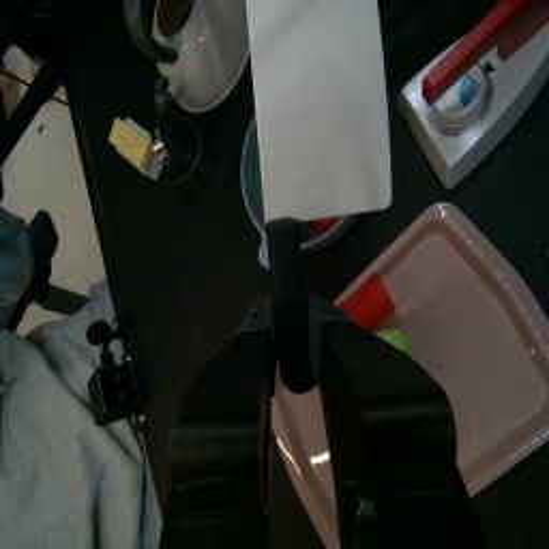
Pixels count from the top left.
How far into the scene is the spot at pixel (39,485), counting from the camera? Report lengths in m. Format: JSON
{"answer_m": 0.536}
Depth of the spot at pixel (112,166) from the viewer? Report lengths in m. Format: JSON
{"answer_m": 0.495}
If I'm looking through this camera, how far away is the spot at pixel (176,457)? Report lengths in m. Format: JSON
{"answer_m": 0.071}
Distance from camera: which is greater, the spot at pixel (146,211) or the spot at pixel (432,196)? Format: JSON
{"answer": "spot at pixel (146,211)"}
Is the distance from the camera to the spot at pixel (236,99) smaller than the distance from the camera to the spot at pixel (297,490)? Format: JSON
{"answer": false}
